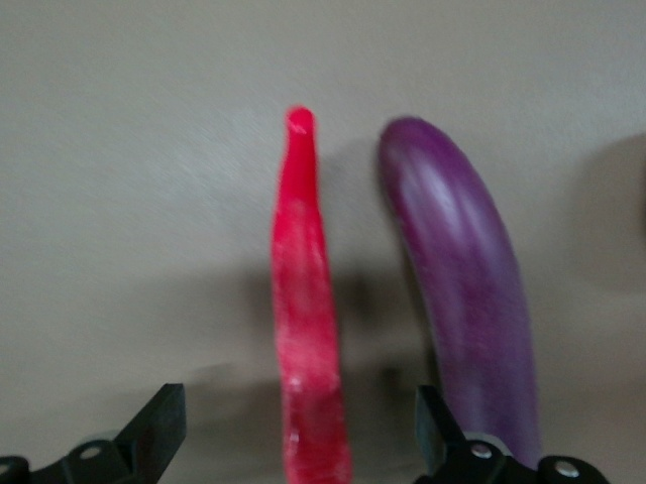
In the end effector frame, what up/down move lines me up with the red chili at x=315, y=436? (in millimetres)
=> down by 16 mm
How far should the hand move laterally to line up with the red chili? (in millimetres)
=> right by 6 mm
